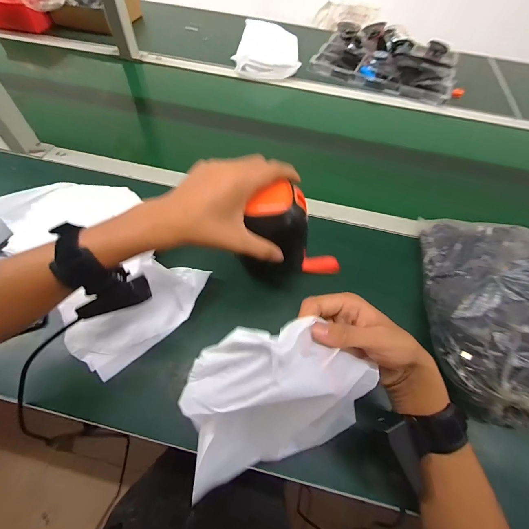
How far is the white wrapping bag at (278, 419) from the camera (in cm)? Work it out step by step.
Opposite edges: (196, 455), (378, 369)
Physical span ≈ 18.3 cm
Apparent span = √((378 - 196)² + (455 - 369)²) = 201 px
Focal length ≈ 290 px
Depth = focal length · physical span / apparent span = 290 · 18.3 / 201 = 26.4 cm
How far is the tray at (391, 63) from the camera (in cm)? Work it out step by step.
Opposite edges: (309, 62), (456, 96)
Physical span ≈ 45.2 cm
Apparent span = √((456 - 309)² + (96 - 62)²) = 151 px
Depth = focal length · physical span / apparent span = 290 · 45.2 / 151 = 86.8 cm
